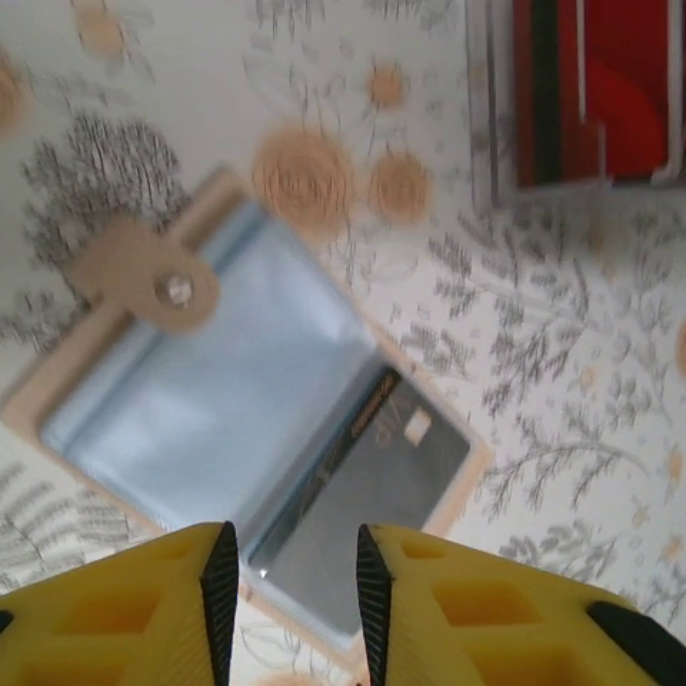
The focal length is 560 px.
Question: How far is the card holder at (266, 413) displaced sideways from the gripper fingers? Report lengths in inches.
Answer: 0.4 to the left

Question: left/right distance from the fingertips to the dark grey VIP card at (390, 463)
Report lengths in inches.
Answer: 1.4 to the right

Question: How much farther forward along the approach axis is the card holder at (266, 413) than the fingertips? Report lengths in inches. Just the number.
Answer: 3.5

Question: From the fingertips, how far forward (along the gripper axis) is the dark grey VIP card at (390, 463)? Report lengths in inches. Just the number.
Answer: 3.7

